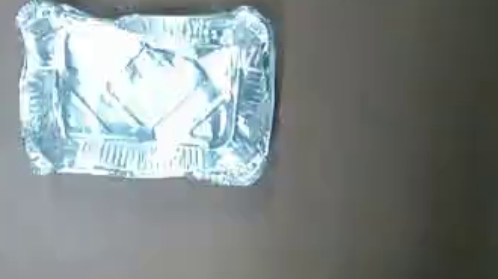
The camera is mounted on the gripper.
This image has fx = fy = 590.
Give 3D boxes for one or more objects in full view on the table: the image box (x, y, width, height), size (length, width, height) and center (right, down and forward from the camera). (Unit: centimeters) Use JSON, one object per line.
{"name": "aluminum foil tray", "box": [17, 0, 258, 185], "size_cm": [22.8, 15.3, 4.5], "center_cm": [-9.4, -4.4, 53.9]}

